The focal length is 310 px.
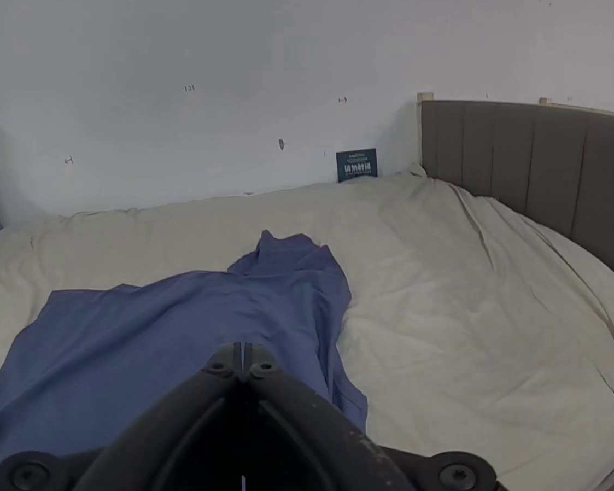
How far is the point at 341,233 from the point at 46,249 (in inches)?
36.42

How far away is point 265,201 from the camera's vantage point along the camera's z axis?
3.511ft

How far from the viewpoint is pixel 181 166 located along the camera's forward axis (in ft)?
3.859

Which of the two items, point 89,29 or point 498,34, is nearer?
point 89,29

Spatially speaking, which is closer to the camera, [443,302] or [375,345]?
[375,345]

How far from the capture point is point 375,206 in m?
0.909

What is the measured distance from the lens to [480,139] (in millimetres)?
781

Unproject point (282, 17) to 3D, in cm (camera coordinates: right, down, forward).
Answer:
(-5.8, -88.2, 98.9)

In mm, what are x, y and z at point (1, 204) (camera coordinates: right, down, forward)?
(-1609, -173, 1084)

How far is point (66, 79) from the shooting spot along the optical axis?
0.921 metres

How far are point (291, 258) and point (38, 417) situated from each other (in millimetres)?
533

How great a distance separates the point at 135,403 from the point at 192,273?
32.4 centimetres

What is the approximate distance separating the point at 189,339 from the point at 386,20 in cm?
133.1

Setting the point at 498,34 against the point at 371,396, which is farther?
the point at 498,34

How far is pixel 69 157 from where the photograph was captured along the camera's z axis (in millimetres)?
1068

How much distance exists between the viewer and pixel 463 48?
3.692 feet

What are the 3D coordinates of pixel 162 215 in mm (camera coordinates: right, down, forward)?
(-511, -103, 1018)

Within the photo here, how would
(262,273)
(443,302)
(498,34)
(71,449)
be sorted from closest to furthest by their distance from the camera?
(71,449)
(443,302)
(262,273)
(498,34)

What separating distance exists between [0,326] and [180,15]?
1.219m

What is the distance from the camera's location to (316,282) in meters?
0.552

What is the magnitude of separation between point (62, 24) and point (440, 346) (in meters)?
1.687

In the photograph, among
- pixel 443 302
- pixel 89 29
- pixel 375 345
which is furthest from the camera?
pixel 89 29

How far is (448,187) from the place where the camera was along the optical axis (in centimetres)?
94.1
